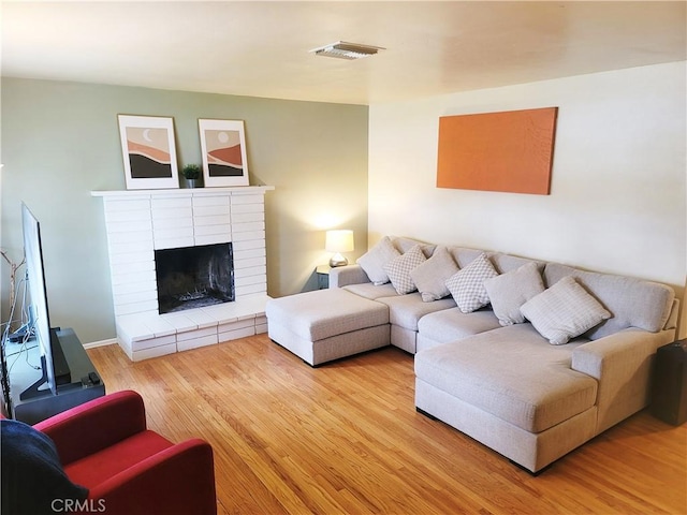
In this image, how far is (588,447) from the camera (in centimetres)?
284

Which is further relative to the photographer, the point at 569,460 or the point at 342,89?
the point at 342,89

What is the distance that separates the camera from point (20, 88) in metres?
3.73

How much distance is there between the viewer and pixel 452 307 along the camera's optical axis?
13.7ft

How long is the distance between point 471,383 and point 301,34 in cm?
207

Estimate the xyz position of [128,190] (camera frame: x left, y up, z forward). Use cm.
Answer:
(186, 58, 425)

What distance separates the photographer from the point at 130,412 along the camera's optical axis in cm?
223

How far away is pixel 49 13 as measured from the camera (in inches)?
79.8

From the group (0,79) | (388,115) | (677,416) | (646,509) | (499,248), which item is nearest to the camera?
(646,509)

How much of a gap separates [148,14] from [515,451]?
2.73 metres

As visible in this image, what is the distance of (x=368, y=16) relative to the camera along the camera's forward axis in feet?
6.86

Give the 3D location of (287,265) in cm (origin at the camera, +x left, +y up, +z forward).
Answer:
(62, -9, 543)

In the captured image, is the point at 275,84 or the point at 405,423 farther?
the point at 275,84

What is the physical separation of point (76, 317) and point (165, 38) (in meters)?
2.78

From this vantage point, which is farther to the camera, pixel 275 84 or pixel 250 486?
pixel 275 84

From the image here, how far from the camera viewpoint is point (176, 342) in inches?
168

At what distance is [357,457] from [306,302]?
1.79 metres

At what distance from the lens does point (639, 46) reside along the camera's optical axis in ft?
8.92

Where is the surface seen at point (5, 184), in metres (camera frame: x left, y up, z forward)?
(2.58, 0.56, 3.77)

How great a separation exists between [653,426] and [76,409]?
324 centimetres

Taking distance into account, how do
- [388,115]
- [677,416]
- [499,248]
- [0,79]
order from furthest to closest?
[388,115] → [499,248] → [0,79] → [677,416]

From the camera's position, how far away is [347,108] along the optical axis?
218 inches

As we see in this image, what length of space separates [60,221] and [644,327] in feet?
14.4
